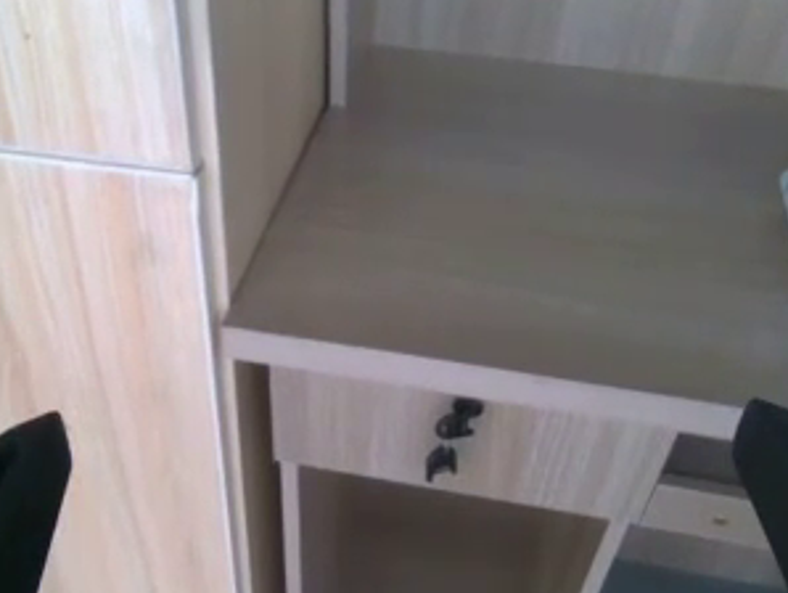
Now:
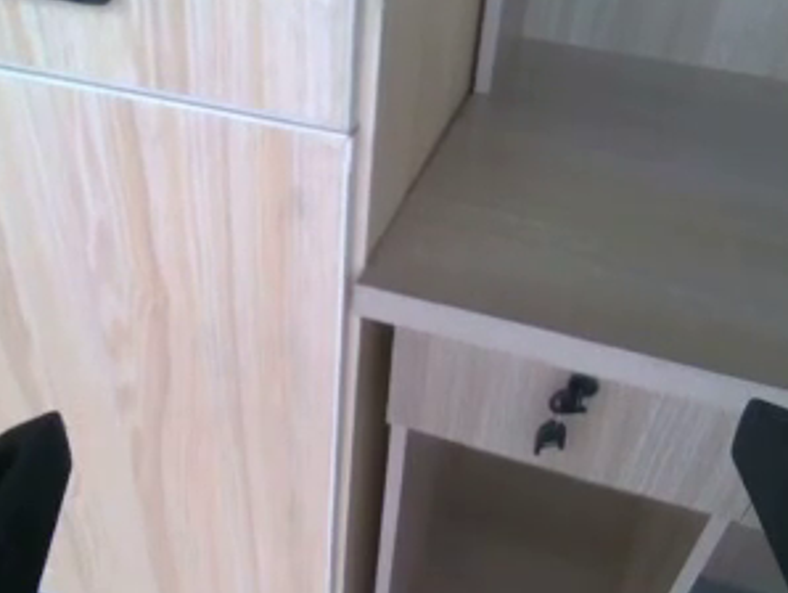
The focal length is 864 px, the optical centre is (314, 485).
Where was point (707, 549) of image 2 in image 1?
[610, 552]
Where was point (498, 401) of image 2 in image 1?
[385, 430]
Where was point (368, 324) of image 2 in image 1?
[241, 365]
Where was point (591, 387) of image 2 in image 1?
[476, 409]
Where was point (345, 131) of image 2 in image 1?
[188, 170]
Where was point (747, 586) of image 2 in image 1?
[656, 562]
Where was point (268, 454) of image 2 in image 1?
[157, 503]
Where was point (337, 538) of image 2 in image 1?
[240, 580]
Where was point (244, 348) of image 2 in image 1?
[115, 400]
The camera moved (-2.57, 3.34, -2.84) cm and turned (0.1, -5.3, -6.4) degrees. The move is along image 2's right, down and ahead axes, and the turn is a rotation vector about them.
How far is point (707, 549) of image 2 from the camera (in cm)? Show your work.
Match in image 1: (610, 552)
Lens distortion: small
Corrected for the turn = (610, 552) rotated by (-0.1, 5.3, 6.4) degrees = (692, 594)
Parallax in y = 594 - 549 = 45 px
Pixels from centre = 594 - 485 = 109 px
Depth = (focal length * move down - pixels from centre * move ahead) / parallax = (864 * 3.34 - 109 * (-2.84)) / 45 = (2885.76 - (-309.56)) / 45 = 3195.32 / 45 = 71.0 cm
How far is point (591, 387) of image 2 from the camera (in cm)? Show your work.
Match in image 1: (476, 409)
Lens distortion: small
Corrected for the turn = (476, 409) rotated by (-0.1, 5.3, 6.4) degrees = (568, 432)
Parallax in y = 432 - 387 = 45 px
Pixels from centre = 432 - 485 = -53 px
Depth = (focal length * move down - pixels from centre * move ahead) / parallax = (864 * 3.34 - (-53) * (-2.84)) / 45 = (2885.76 - 150.52) / 45 = 2735.24 / 45 = 60.8 cm
